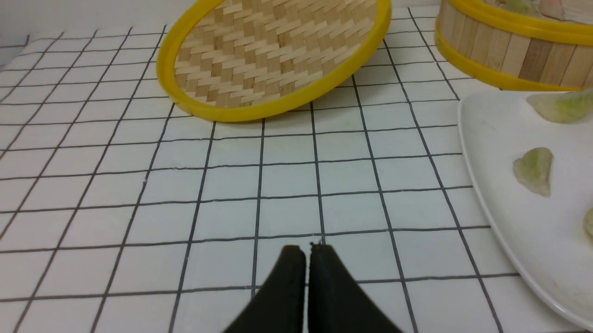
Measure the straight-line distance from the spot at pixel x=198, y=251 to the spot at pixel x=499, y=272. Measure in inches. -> 7.8 inches
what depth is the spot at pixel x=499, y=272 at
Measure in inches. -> 10.5 inches
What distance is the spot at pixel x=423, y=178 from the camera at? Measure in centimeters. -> 33.2 centimeters
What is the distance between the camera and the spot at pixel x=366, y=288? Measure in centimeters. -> 26.2 centimeters
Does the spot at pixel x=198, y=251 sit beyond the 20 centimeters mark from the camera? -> yep
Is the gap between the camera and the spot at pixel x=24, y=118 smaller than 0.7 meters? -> yep
